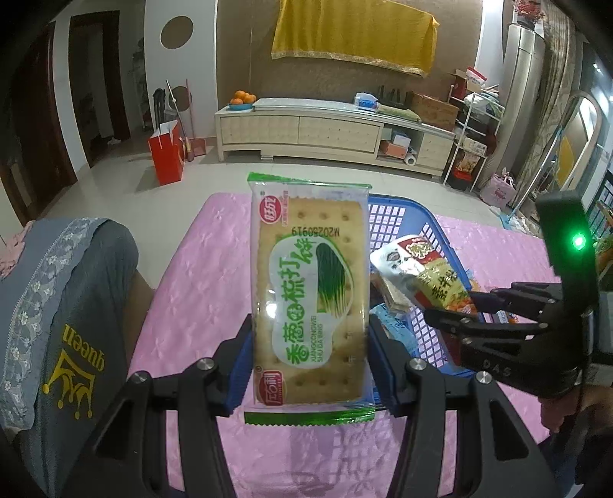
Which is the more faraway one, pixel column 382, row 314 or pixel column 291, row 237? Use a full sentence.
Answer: Of pixel column 382, row 314 and pixel column 291, row 237, the camera is farther from pixel column 382, row 314.
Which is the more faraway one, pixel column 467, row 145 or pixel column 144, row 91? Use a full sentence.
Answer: Of pixel column 467, row 145 and pixel column 144, row 91, the camera is farther from pixel column 144, row 91.
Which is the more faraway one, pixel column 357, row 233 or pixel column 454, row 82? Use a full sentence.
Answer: Of pixel column 357, row 233 and pixel column 454, row 82, the camera is farther from pixel column 454, row 82.
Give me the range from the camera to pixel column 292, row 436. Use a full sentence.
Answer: The depth of pixel column 292, row 436 is 21.0 cm.
